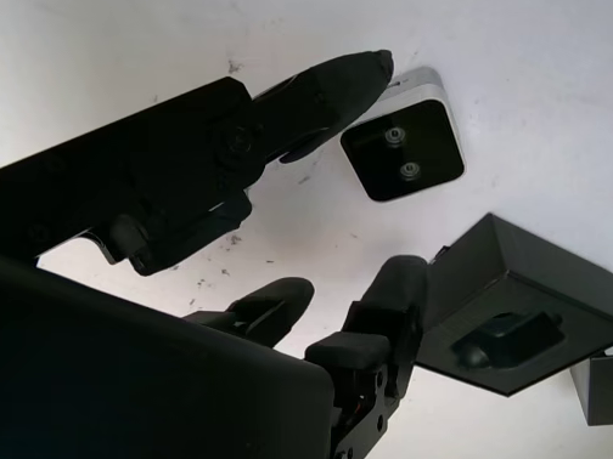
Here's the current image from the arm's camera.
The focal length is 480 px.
> Looking at this photo, is pixel (511, 270) or pixel (207, 283) farther from where the picture was taken?
Pixel (207, 283) is further.
> For this image, determine the depth of pixel (489, 77). (in cm)
Approximately 18.6 cm.
> By how much does the camera's distance to pixel (473, 217) exceed its distance to pixel (236, 66), in cm?
It's 4.9 cm deeper.
> What's the depth of pixel (330, 208) in this frame, in cm?
Depth: 24.2 cm.
> Say the depth of pixel (202, 282). (in cm)
Close to 29.3 cm.
> How far off is pixel (511, 270) from pixel (330, 208), in cm?
I get 8.9 cm.
